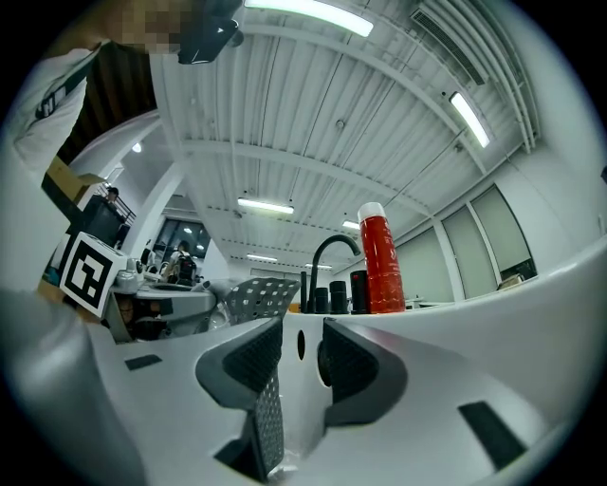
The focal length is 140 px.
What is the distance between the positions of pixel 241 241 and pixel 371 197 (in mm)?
4071

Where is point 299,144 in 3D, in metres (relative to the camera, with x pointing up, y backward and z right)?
(1.559, -1.969, -0.079)

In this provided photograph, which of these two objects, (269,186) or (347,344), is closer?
(347,344)

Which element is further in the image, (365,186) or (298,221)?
(298,221)

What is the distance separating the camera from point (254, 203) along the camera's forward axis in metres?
2.610

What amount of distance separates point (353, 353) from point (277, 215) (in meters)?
3.565

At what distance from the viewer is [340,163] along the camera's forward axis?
2.270m

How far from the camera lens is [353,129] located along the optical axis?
1726 millimetres

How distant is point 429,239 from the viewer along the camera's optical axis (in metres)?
3.229

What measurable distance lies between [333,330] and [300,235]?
4.152m

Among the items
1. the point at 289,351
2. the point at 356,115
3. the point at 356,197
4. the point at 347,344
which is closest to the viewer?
the point at 347,344

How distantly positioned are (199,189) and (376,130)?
11.767 feet

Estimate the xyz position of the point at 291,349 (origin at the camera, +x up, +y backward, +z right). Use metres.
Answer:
(-0.442, -0.523, -0.053)

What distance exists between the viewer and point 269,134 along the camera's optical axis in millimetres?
1801

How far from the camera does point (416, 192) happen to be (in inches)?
104.57

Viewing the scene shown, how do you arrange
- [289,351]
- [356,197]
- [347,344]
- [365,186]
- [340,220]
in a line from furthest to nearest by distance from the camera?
[340,220], [356,197], [365,186], [289,351], [347,344]

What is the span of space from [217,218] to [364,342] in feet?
14.045

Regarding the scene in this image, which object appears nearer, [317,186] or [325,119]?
[325,119]

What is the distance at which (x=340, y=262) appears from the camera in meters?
5.367

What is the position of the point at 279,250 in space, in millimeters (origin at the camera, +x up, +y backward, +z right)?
(-190, -4932, -870)

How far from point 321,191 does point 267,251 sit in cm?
297.5

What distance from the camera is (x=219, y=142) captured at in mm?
1797

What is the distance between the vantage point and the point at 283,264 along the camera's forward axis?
555.6cm
